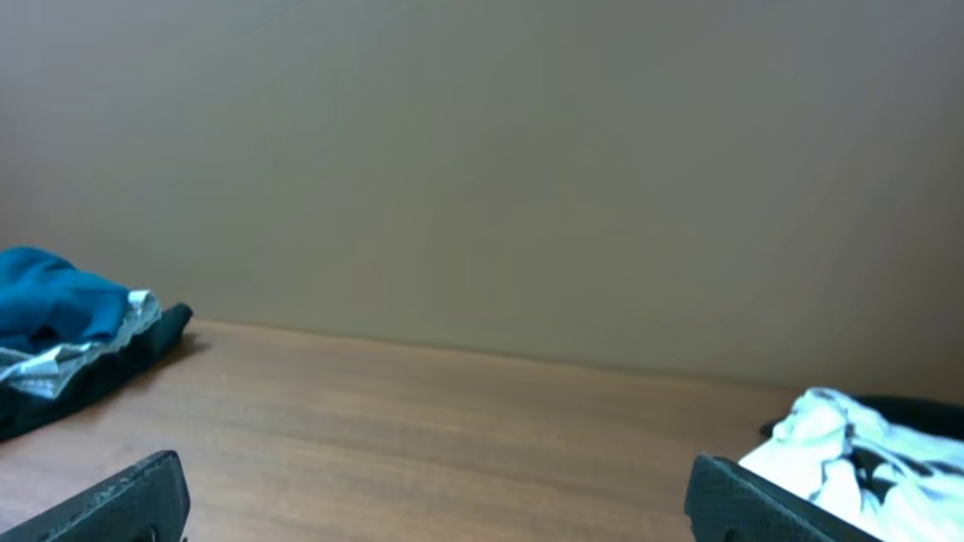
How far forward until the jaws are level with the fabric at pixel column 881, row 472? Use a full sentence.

The approach depth from the fingertips to the fabric at pixel column 881, row 472 is about 0.226 m.

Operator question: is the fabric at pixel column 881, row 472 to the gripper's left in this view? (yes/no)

no

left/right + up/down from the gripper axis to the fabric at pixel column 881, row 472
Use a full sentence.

To center the fabric at pixel column 881, row 472 on the tool axis, the gripper moves 0.322 m right and 0.215 m down.

